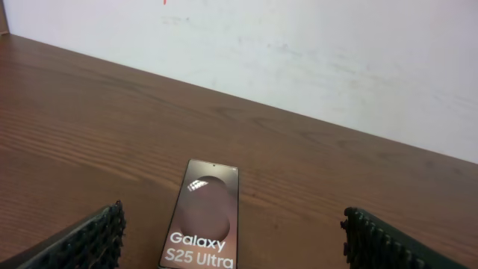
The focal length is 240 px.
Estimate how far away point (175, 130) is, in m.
0.423
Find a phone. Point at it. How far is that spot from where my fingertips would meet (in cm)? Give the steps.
Where the fingertips would meet: at (238, 220), depth ≈ 9.5 cm
Phone: at (199, 247), depth ≈ 24.6 cm
Ahead = object depth - fingertip depth = 24.6 - 9.5 = 15.1 cm
Right of the fingertips ≈ -4.1 cm
Down from the fingertips ≈ 8.1 cm
Straight-line distance = √(ahead² + right² + down²) = √(15.1² + (-4.1)² + 8.1²) = 17.6 cm
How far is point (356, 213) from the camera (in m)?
0.089
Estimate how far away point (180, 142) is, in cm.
39.9
